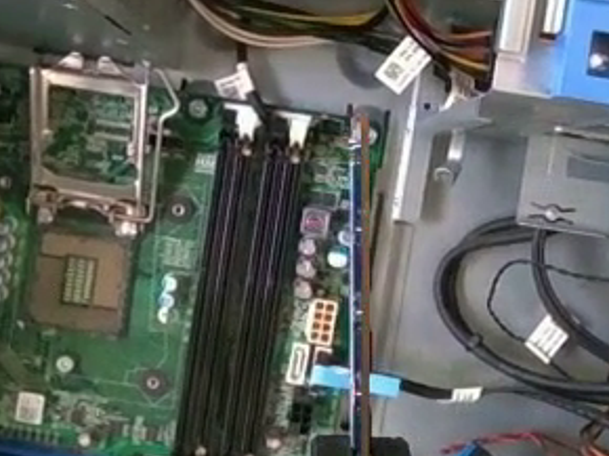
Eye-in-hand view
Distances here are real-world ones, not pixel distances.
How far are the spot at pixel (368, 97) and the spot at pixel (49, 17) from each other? 15.1 cm
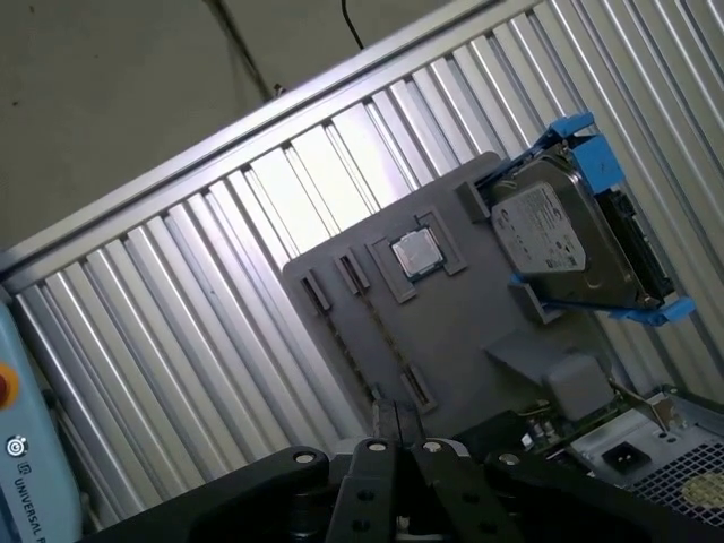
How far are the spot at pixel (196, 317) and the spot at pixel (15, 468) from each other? 17.2 cm
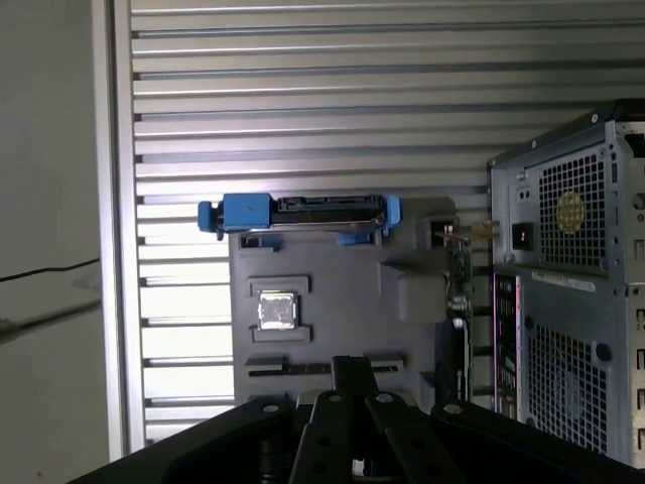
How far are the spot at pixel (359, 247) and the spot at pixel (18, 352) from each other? 131.7 cm
